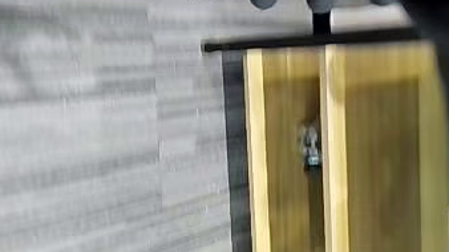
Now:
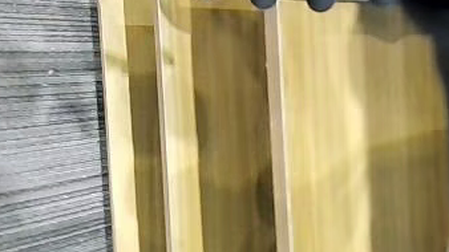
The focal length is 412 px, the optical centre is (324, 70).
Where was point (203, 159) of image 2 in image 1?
[345, 193]
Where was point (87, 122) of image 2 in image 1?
[220, 151]
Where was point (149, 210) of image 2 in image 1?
[275, 219]
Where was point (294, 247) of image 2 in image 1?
out of view
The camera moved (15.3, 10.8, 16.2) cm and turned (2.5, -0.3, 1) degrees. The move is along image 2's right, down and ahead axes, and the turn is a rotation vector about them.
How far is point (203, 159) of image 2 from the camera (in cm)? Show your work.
Same point in image 1: (345, 193)
Lens distortion: small
Corrected for the turn = (345, 193) rotated by (-2.5, 0.3, -1) degrees = (350, 212)
Shift in x = 350 - 203 = 147 px
Pixels from centre = 350 - 324 = 26 px
Depth = (focal length · move right - pixels from centre · move ahead) / shift = (412 · 15.3 - 26 · 16.2) / 147 = (6303.6 - 421.2) / 147 = 5882.4 / 147 = 40.0 cm
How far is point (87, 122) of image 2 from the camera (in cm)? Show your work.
Same point in image 1: (220, 151)
Lens distortion: small
Corrected for the turn = (220, 151) rotated by (-2.5, 0.3, -1) degrees = (223, 172)
Shift in x = 223 - 87 = 136 px
Pixels from centre = 223 - 324 = -101 px
Depth = (focal length · move right - pixels from centre · move ahead) / shift = (412 · 15.3 - (-101) · 16.2) / 136 = (6303.6 - (-1636.2)) / 136 = 7939.8 / 136 = 58.4 cm
